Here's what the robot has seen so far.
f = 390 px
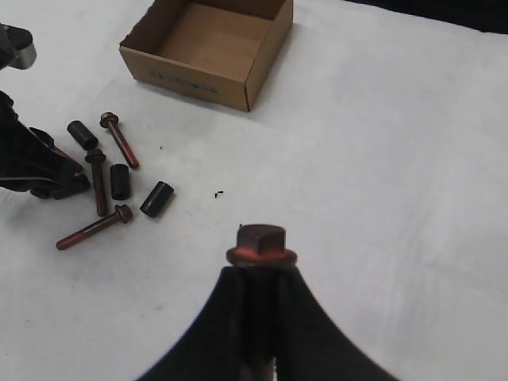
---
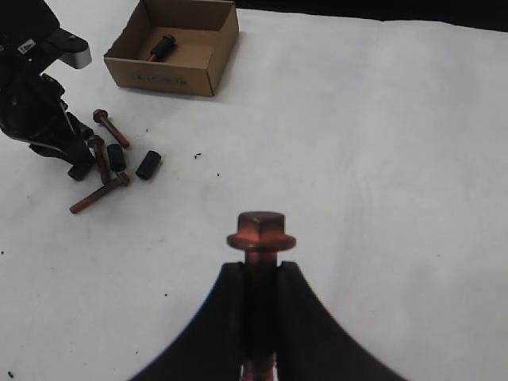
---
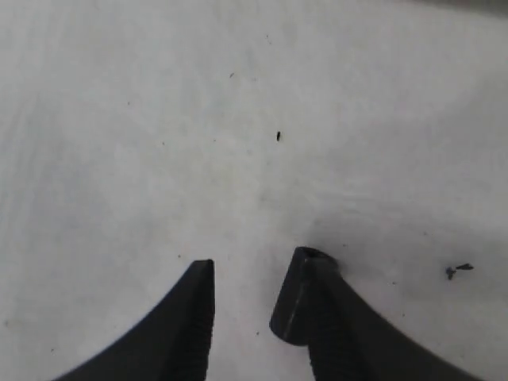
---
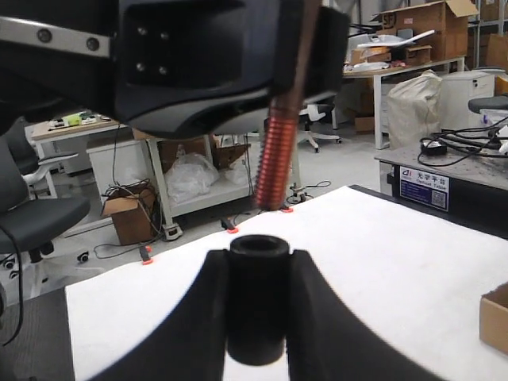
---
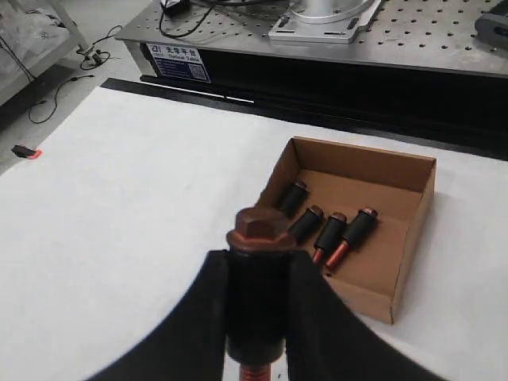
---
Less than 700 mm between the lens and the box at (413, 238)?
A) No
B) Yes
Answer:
B
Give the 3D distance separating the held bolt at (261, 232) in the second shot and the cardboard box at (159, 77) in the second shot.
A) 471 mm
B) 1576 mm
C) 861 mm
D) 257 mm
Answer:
A
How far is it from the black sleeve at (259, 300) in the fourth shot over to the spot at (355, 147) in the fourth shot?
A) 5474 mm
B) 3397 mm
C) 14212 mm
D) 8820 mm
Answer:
B
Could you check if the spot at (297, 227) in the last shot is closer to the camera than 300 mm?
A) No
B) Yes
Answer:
A
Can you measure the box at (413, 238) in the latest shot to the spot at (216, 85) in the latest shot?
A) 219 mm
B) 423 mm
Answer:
B
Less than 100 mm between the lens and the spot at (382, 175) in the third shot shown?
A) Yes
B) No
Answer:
B
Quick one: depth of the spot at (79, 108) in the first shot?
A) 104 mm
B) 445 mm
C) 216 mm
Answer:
B
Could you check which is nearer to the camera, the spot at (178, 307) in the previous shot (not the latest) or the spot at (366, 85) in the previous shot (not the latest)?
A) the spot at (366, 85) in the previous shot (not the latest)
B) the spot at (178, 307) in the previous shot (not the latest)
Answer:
B
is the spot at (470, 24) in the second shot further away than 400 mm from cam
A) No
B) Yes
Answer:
B
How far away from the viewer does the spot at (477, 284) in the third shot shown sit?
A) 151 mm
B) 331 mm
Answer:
A
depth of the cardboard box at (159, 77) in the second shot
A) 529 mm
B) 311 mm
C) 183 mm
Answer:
A
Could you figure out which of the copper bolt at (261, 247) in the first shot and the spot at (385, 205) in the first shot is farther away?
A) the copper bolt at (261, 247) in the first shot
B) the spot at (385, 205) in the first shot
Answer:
B
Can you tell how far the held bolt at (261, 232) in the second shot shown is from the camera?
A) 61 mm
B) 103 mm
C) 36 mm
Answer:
B
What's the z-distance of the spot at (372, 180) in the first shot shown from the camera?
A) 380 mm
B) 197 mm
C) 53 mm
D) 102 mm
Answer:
A
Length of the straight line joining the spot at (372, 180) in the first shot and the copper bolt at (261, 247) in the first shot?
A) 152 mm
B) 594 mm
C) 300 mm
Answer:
C
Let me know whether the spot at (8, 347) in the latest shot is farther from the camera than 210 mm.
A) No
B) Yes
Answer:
B
